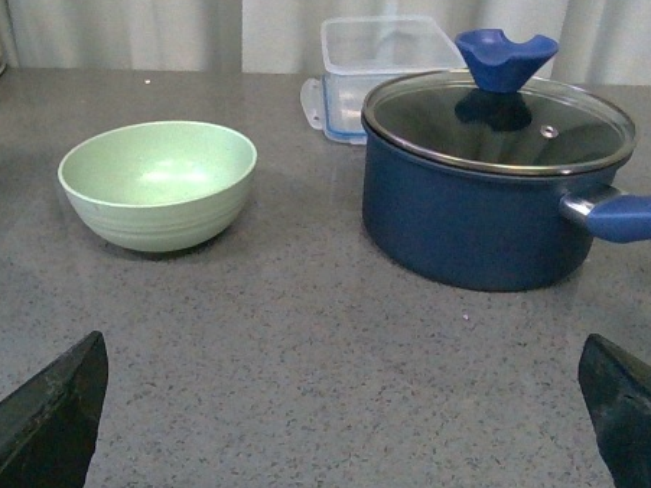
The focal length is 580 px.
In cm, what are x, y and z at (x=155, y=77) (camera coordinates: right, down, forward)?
(-22.3, -21.9, 73.2)

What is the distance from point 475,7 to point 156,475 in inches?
26.39

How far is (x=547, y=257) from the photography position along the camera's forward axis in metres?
0.356

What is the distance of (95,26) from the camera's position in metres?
0.731

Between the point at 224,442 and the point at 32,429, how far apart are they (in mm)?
204

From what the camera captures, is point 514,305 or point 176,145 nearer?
point 514,305

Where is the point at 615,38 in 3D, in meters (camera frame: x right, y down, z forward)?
(0.361, -0.257, 0.728)

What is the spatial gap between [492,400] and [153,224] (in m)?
0.215

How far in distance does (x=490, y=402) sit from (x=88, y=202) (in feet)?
0.828

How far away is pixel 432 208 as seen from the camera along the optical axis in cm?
34.7

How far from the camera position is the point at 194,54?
29.09 inches

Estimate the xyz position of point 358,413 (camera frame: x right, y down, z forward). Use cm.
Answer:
(1.6, 8.2, 28.4)

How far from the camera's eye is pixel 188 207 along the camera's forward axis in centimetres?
34.6

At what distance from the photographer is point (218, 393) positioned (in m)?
0.290

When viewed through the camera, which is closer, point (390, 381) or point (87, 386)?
point (87, 386)

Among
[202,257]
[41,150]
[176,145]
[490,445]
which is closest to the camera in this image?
[490,445]

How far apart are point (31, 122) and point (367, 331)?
0.466 m

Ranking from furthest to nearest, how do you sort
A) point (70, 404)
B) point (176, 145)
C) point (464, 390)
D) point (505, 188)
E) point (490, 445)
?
point (176, 145)
point (505, 188)
point (464, 390)
point (490, 445)
point (70, 404)

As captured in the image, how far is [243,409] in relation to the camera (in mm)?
282

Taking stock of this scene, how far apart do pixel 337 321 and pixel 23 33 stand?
640mm

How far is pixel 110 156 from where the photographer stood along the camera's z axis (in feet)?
1.383

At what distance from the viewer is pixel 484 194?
1.068 feet

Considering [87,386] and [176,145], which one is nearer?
[87,386]
